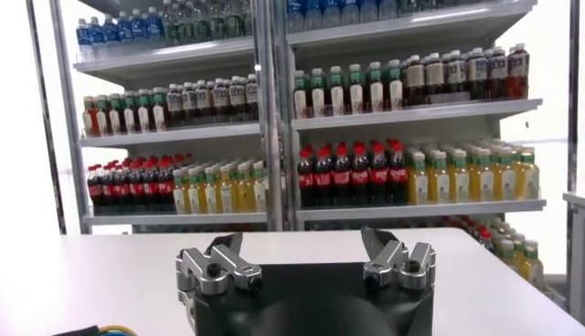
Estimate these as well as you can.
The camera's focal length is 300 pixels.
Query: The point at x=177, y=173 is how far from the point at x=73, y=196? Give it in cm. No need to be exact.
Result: 141cm
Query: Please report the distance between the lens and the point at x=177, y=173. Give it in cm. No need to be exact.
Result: 130cm
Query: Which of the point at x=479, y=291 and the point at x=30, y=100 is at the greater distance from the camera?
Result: the point at x=30, y=100
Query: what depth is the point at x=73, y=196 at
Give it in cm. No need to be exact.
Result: 217cm
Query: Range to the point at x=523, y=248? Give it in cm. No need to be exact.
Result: 106cm
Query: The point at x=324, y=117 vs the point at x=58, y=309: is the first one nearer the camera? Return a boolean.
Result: false
